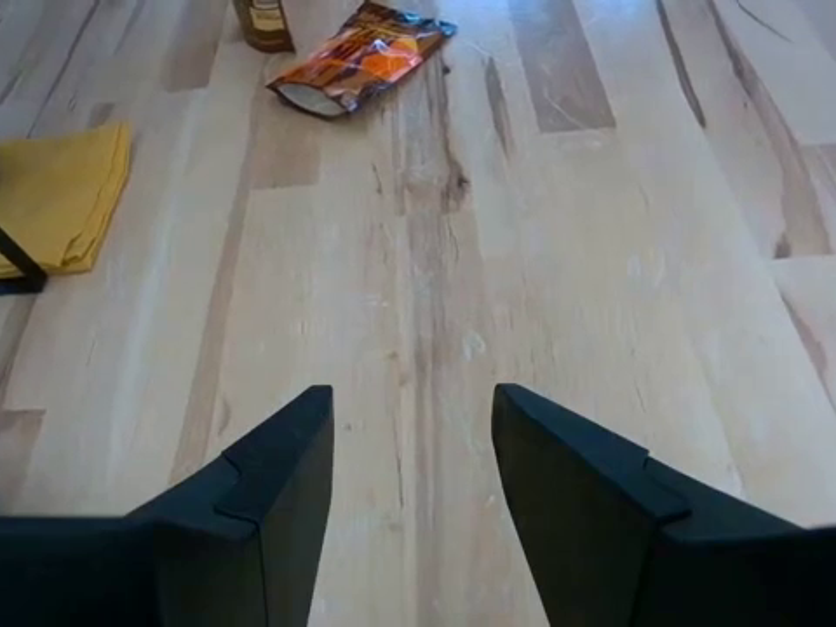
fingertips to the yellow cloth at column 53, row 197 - 0.331 m.
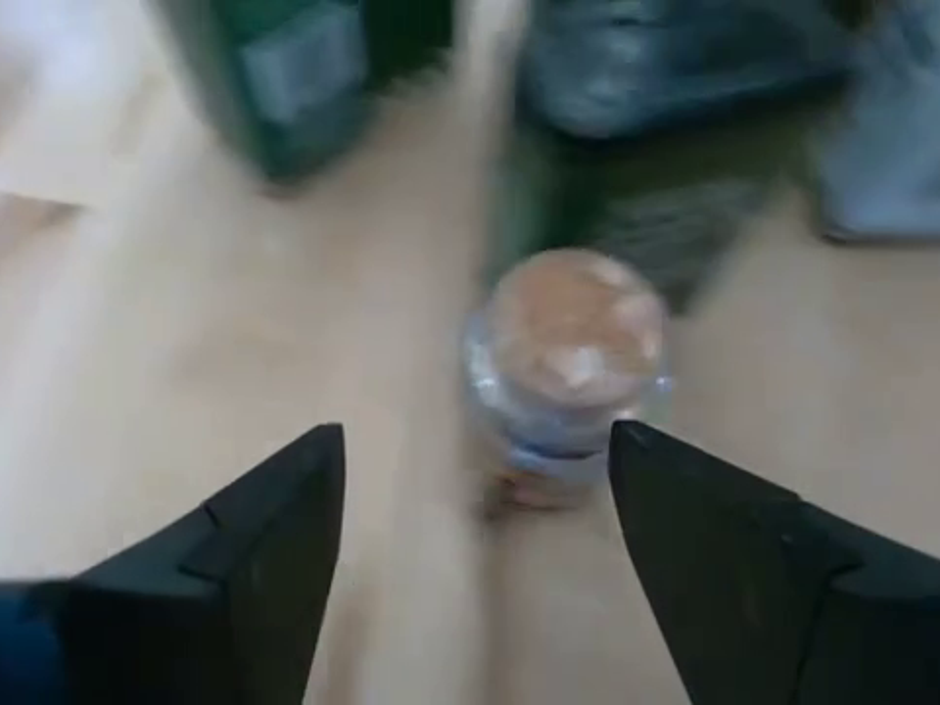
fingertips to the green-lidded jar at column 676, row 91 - 0.069 m.
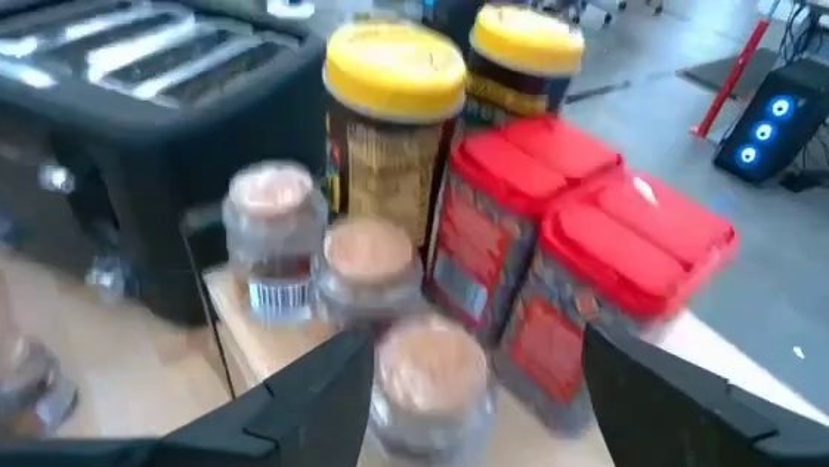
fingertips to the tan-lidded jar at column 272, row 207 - 0.098 m.
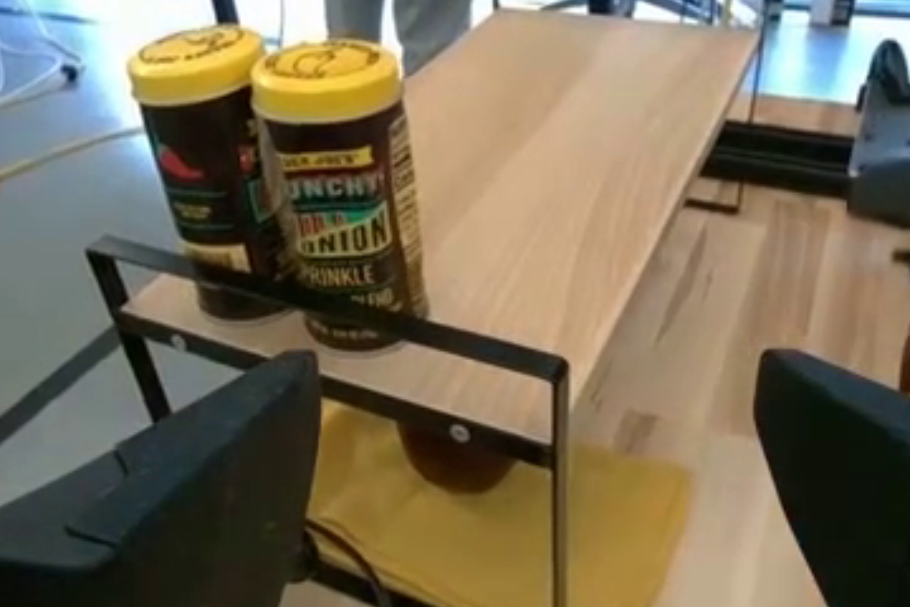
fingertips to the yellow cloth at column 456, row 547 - 0.318 m.
